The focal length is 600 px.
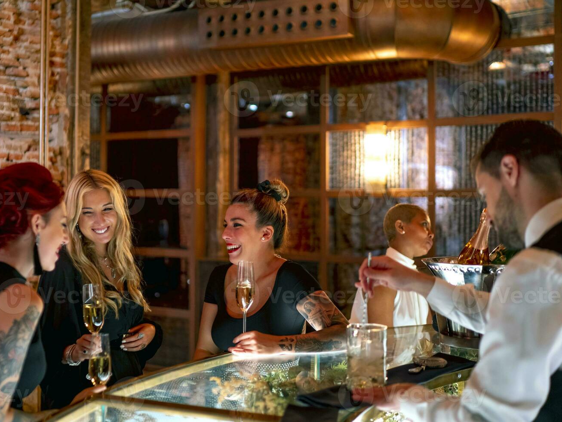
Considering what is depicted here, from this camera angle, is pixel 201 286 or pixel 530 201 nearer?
pixel 530 201

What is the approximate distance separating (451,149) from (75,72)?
293 centimetres

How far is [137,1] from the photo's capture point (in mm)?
5611

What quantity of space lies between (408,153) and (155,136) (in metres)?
2.46

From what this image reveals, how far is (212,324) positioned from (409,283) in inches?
52.3

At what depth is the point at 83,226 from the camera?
2.56 metres

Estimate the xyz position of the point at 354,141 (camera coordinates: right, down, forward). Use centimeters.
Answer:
(63, -60, 518)

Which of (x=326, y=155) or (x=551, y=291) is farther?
(x=326, y=155)

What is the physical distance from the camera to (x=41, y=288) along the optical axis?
225cm

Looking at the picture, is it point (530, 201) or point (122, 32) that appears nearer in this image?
point (530, 201)

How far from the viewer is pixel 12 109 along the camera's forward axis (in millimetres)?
3418

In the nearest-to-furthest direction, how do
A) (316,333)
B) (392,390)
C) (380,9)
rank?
1. (392,390)
2. (316,333)
3. (380,9)

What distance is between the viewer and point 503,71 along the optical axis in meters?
4.69

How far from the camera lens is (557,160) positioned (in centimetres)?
124

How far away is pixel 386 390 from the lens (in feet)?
4.39

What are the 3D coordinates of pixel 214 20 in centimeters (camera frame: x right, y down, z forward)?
(-53, -151, 470)

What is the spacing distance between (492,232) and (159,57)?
312 centimetres

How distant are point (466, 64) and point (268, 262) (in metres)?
2.93

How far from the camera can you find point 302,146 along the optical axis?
540 centimetres

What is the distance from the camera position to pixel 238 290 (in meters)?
2.12

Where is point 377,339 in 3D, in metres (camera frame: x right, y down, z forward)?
(0.22, 0.30, 1.38)

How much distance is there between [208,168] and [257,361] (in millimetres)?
3975

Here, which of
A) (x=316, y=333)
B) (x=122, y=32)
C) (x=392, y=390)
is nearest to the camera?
(x=392, y=390)
